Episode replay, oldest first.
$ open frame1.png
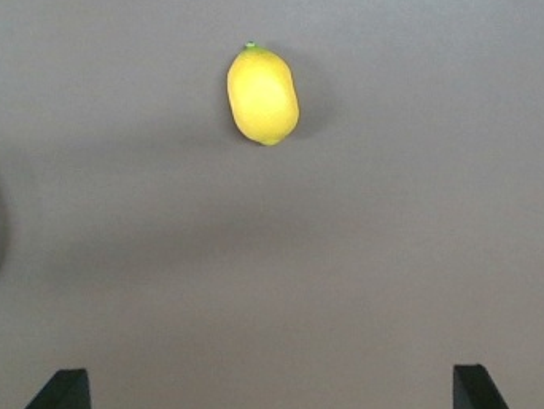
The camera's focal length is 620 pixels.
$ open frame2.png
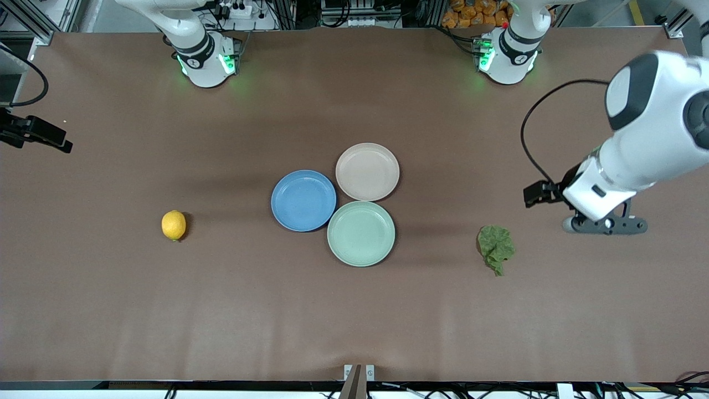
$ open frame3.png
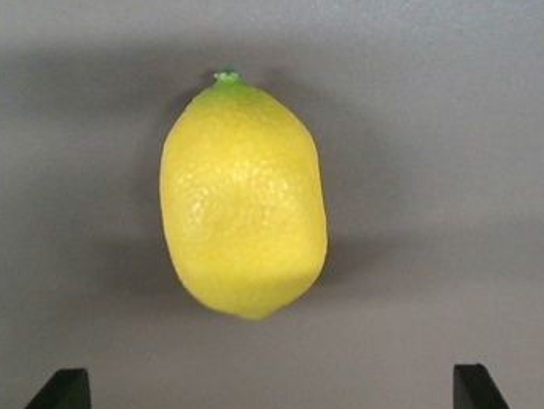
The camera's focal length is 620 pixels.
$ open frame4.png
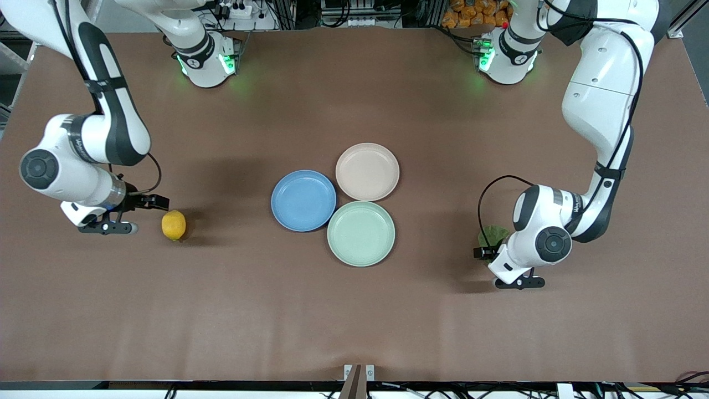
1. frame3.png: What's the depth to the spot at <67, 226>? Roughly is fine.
The depth is 271 mm.
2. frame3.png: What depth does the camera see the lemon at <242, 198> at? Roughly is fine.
209 mm from the camera.
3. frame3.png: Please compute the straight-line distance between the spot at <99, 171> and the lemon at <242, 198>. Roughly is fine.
They're about 84 mm apart.
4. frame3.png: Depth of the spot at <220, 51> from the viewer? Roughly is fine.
It's 245 mm away.
